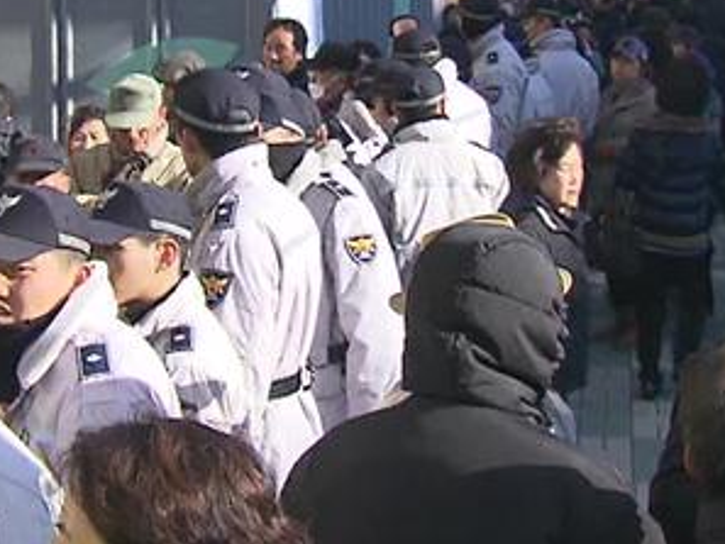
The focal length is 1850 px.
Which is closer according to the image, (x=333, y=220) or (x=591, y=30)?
(x=333, y=220)

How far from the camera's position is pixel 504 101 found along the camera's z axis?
12.1m

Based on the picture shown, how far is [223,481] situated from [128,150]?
472 cm

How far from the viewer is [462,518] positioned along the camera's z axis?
3.20 metres

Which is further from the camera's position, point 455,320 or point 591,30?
point 591,30

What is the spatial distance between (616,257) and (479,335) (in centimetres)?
621

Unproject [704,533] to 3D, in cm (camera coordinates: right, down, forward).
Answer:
(51, 39, 288)

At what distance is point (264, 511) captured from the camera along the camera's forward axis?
2.67 meters

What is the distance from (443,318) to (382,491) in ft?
1.09

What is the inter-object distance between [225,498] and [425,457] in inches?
28.0

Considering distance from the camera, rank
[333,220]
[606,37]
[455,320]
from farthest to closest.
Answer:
[606,37] → [333,220] → [455,320]

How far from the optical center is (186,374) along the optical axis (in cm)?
476

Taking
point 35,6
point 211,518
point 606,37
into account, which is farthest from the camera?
point 606,37

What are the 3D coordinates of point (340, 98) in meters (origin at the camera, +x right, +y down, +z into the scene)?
(-0.12, -0.95, 10.14)

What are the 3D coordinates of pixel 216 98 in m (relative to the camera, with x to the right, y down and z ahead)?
(-0.48, -0.56, 6.01)

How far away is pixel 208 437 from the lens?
2728 mm

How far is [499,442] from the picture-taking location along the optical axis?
128 inches

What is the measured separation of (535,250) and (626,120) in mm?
7519

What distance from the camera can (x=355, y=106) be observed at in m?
8.90

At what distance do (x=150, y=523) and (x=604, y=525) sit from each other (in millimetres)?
922

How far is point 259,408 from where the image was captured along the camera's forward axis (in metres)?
5.56

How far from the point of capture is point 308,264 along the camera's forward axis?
5.81 meters

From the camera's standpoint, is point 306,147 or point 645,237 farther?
point 645,237
